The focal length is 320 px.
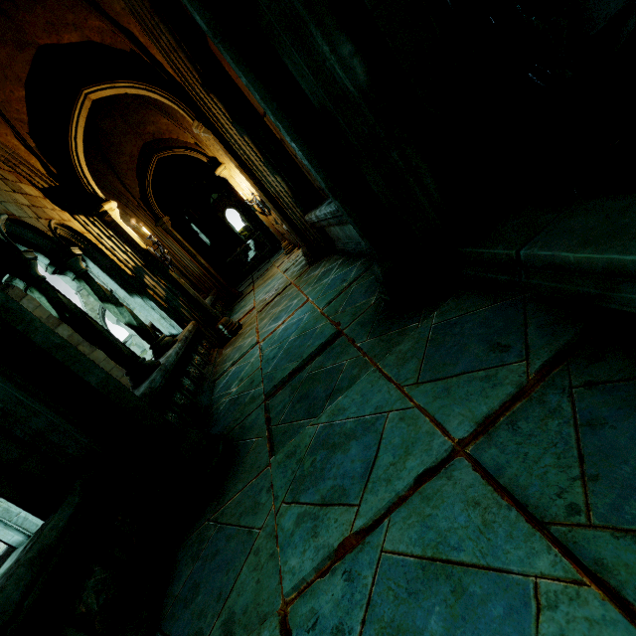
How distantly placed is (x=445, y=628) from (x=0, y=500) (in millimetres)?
2282

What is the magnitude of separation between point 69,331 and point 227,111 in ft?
26.8

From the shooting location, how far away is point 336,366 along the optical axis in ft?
8.84

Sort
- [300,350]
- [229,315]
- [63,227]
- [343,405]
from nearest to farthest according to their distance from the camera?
[343,405] < [300,350] < [63,227] < [229,315]

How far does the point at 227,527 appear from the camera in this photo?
2.01 metres

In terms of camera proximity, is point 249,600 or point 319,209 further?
point 319,209

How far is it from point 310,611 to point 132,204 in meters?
10.2

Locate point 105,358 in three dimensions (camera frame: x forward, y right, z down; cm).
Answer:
(984, -656, 124)

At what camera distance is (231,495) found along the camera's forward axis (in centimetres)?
225

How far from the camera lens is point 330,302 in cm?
394

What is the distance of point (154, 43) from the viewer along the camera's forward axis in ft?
15.8

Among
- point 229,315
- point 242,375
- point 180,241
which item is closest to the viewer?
point 242,375

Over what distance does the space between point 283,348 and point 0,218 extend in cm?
345

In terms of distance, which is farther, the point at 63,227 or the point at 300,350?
the point at 63,227

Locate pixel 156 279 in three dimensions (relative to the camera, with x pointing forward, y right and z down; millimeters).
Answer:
(5824, -2958, -701)

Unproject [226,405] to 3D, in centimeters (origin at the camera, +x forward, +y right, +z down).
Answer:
(370, -107, 102)

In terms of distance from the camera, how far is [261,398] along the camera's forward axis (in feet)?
10.4

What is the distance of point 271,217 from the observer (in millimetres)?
9867

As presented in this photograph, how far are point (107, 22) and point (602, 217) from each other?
6698 millimetres

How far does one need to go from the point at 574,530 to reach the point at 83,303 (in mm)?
39359

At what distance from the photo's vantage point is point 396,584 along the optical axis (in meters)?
1.13

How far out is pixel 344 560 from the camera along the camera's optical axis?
4.35 feet

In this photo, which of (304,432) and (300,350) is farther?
(300,350)
